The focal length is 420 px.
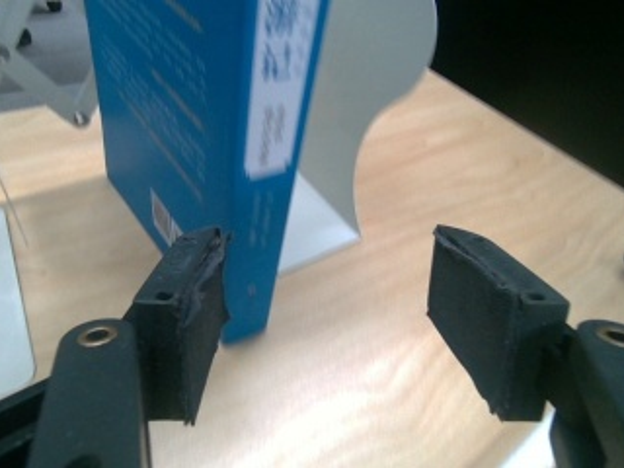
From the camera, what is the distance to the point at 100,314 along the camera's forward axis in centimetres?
23.0

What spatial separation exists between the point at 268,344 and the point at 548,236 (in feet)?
0.86

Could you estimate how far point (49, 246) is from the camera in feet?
0.83

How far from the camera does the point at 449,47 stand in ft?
4.12

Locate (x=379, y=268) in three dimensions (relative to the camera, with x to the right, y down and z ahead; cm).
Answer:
(4.7, 2.4, 30.1)

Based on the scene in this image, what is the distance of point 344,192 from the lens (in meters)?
0.31

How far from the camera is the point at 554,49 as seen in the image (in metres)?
0.94

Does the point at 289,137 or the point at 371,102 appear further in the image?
the point at 371,102

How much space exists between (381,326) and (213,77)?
0.18 m

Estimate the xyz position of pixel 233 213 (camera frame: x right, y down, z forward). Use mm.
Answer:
(-32, -8, 169)

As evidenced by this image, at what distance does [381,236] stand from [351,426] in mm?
147

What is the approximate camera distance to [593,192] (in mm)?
423

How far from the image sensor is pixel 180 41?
0.524 feet

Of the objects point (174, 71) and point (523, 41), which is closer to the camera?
point (174, 71)

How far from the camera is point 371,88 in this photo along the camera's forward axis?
0.853ft

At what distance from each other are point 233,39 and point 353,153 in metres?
0.17

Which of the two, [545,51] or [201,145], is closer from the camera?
[201,145]

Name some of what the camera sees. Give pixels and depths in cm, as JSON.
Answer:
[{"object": "blue book", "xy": [201, 147], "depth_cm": 17.1}]
